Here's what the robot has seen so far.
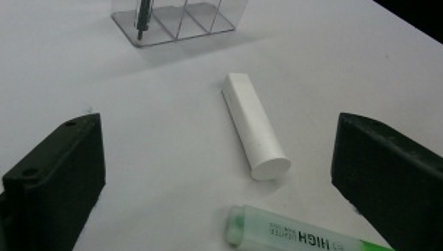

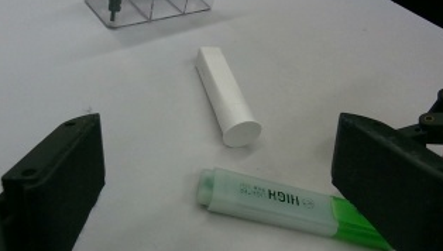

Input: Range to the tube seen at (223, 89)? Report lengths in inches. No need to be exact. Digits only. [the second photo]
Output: 9
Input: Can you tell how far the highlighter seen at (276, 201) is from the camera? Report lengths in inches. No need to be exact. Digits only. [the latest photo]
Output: 7
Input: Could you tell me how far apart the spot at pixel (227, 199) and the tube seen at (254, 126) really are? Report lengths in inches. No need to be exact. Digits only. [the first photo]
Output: 2
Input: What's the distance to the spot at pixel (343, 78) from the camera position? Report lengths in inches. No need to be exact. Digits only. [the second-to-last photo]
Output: 13
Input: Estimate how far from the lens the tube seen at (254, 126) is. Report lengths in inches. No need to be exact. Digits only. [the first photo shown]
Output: 9
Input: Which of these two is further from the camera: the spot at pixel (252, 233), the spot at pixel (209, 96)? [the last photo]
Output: spot at pixel (209, 96)
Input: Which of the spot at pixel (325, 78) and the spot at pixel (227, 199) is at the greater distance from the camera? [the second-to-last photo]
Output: spot at pixel (325, 78)
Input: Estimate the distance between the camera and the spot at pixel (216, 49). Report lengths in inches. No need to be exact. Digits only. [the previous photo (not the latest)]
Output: 12
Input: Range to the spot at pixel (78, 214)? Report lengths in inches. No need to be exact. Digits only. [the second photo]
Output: 3
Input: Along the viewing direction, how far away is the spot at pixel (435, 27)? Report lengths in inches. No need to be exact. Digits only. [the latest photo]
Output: 19
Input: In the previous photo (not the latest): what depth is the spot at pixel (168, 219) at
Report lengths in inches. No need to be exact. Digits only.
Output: 7
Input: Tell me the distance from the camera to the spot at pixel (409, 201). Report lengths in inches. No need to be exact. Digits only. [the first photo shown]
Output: 3
